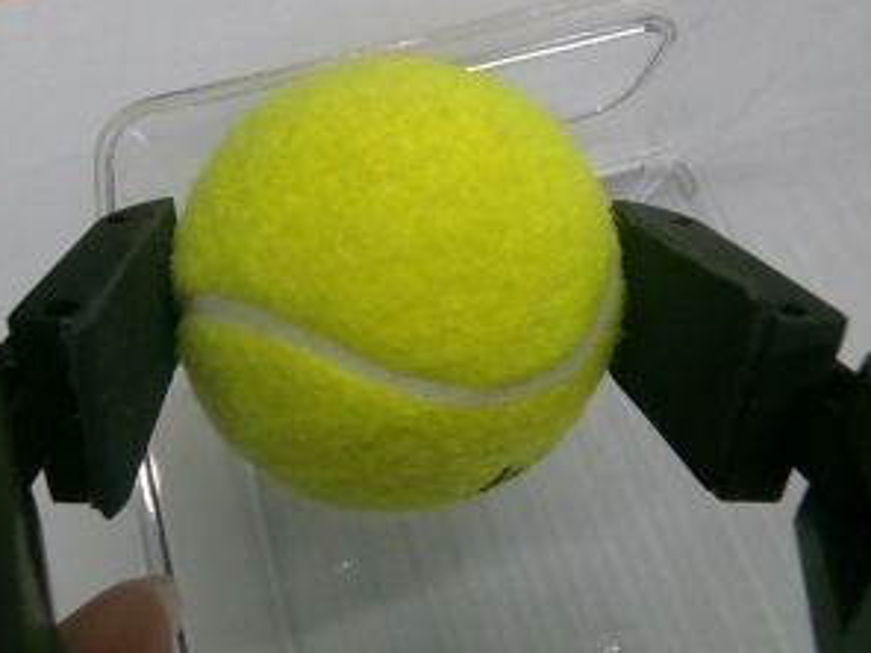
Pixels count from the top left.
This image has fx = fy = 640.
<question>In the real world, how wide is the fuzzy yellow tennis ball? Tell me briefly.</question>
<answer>The fuzzy yellow tennis ball is roughly 65 millimeters across.</answer>
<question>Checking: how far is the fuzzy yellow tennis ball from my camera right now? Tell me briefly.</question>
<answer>The fuzzy yellow tennis ball has a depth from the camera of 77 millimeters.</answer>
